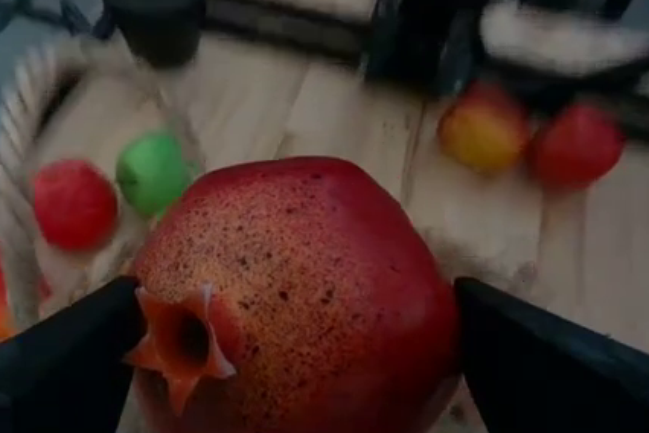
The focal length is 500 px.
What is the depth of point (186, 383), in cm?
8.2
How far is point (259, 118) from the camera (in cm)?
56.0
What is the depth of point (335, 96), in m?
0.58
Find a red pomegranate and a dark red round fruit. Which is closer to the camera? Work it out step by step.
Red pomegranate: pixel (293, 357), depth ~ 8.1 cm
Dark red round fruit: pixel (76, 205), depth ~ 42.8 cm
Comparison: 8.1 < 42.8
Answer: red pomegranate
